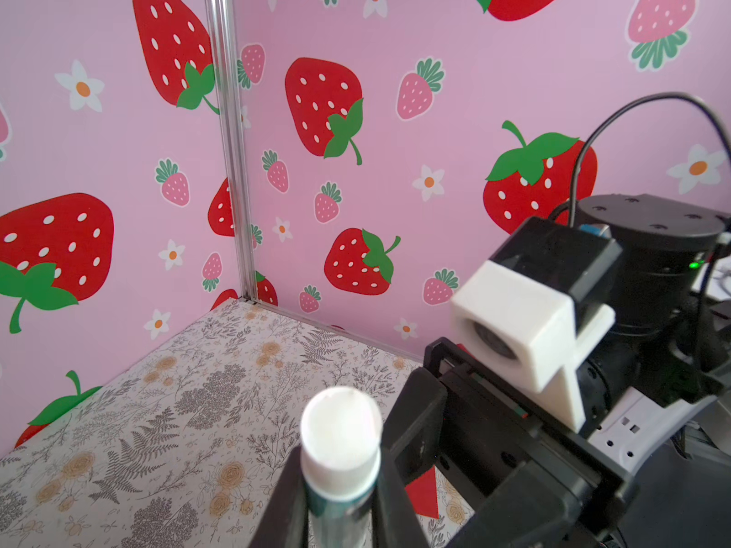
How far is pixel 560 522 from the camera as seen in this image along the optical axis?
116 millimetres

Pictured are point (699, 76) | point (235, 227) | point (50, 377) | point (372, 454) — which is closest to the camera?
point (372, 454)

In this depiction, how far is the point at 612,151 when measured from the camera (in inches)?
19.48

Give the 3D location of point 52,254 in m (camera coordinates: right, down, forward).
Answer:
(-0.513, -0.031, 0.477)

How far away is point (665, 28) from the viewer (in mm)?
429

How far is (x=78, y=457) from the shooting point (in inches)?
17.96

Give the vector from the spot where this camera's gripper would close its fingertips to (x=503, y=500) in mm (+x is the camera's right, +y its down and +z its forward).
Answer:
(59, 31, 29)

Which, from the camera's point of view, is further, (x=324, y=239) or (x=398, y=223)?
(x=324, y=239)

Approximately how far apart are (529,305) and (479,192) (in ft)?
1.765

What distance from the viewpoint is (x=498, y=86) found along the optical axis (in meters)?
0.513

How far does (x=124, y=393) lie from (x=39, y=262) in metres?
0.259

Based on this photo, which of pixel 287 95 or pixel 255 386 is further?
pixel 287 95

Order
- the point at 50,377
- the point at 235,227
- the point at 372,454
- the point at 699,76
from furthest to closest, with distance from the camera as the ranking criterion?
the point at 235,227 → the point at 50,377 → the point at 699,76 → the point at 372,454

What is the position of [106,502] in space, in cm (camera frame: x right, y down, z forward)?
(-37.2, 30.6, 41.0)

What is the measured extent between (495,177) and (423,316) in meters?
0.322

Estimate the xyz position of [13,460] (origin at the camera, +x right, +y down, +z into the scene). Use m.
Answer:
(-0.547, 0.270, 0.438)

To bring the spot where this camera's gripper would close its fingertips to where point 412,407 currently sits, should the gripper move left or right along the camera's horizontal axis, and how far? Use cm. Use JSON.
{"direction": "right", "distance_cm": 2.8}

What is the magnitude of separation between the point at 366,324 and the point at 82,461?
1.935 feet

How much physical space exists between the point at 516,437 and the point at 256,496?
44.6cm

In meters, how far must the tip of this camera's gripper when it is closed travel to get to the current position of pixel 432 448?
0.087

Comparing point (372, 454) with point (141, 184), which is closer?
point (372, 454)

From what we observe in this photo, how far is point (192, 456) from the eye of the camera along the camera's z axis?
18.64 inches

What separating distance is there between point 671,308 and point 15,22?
74.2 centimetres

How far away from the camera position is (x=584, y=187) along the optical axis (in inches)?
20.69

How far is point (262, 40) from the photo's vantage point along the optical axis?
61.8 centimetres

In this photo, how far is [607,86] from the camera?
469 mm

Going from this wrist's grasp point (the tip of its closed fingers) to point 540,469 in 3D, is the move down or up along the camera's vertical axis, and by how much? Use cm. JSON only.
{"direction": "down", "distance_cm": 2.2}
